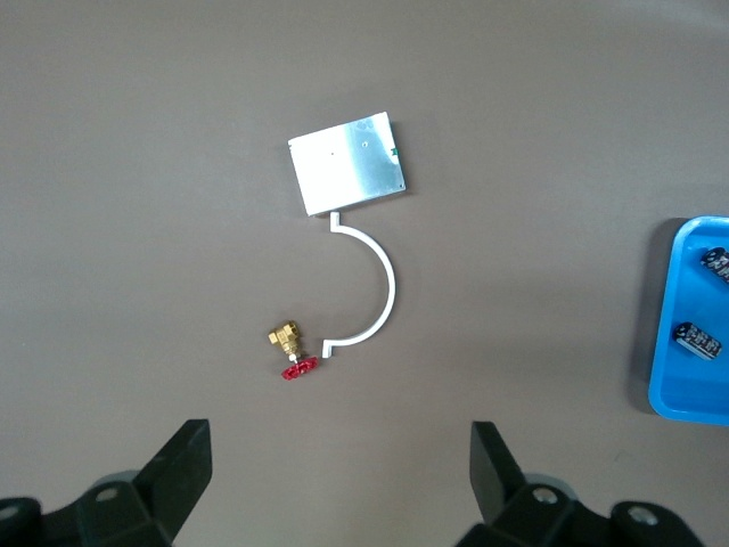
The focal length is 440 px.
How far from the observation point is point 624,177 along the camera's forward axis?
1.852 ft

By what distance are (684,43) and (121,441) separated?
94.4 cm

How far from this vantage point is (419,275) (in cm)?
60.2

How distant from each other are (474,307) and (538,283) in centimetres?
9.0

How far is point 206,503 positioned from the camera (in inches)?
26.26

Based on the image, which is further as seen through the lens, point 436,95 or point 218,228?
point 218,228

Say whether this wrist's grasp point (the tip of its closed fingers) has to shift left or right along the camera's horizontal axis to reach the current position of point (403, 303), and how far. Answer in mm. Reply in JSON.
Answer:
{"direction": "right", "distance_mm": 59}

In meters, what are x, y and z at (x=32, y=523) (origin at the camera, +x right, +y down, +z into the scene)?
(-0.074, 0.054, 0.097)

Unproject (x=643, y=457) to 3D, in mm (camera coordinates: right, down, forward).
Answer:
(381, 248, 606)

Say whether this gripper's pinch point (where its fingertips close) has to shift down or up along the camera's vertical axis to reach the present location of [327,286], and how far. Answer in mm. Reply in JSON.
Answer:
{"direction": "up", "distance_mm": 51}

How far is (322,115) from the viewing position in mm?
587

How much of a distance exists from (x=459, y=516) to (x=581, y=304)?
35.0 centimetres

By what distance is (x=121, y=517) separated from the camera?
95 mm

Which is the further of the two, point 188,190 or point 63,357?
point 63,357

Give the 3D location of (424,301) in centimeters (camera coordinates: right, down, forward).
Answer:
(7.7, 3.1, 60.5)

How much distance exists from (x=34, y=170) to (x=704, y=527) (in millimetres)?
1069

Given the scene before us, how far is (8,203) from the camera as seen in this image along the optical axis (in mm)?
636

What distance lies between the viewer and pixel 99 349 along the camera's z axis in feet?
2.140

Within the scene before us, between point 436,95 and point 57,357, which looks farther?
point 57,357

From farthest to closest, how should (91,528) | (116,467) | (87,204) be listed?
(116,467), (87,204), (91,528)

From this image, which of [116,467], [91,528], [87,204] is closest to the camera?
[91,528]

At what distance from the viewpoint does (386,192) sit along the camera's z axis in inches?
21.94

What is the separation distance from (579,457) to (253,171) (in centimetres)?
60.2

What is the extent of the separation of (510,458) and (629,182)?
55.9 centimetres

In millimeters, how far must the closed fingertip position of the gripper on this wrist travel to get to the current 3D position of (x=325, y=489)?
548

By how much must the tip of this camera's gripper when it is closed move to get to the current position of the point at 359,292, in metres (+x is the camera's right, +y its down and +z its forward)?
(-0.002, -0.043, 0.447)

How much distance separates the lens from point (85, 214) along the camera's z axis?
2.067 ft
